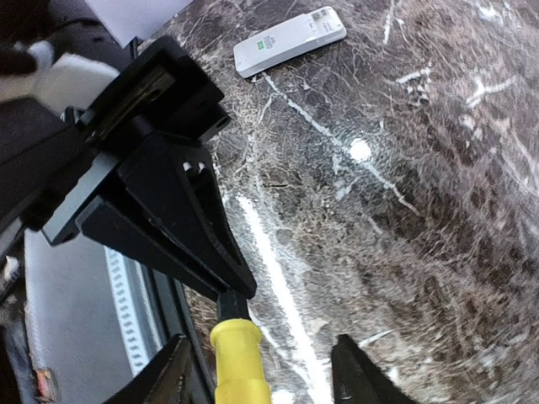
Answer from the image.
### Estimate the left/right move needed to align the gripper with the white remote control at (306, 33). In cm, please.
4.9 centimetres to the right

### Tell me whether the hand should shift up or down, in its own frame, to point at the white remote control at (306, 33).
Up

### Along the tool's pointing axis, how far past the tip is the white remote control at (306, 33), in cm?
Around 28.2 centimetres

